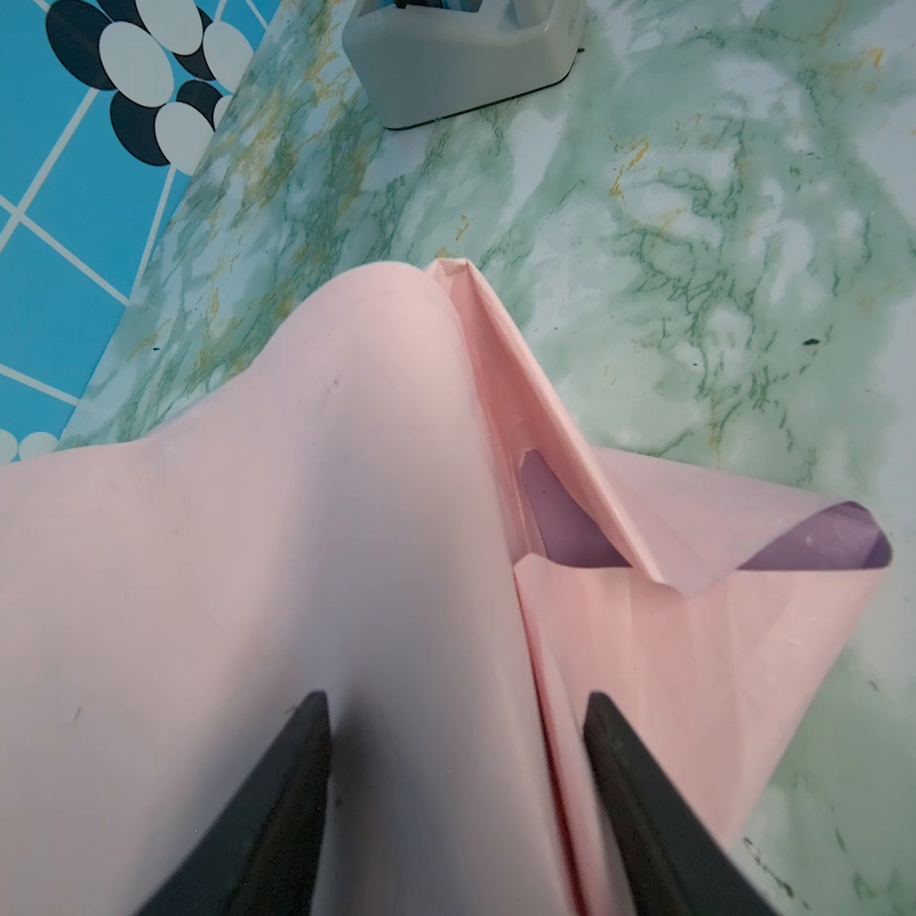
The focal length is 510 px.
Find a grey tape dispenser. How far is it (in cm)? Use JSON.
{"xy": [451, 70], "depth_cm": 25.8}
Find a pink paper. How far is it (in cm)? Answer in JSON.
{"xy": [182, 571], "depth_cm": 12.7}
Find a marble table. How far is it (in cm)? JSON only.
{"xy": [801, 278], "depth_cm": 16.2}
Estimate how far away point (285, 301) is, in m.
0.291
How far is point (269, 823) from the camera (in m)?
0.064
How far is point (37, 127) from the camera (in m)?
0.362
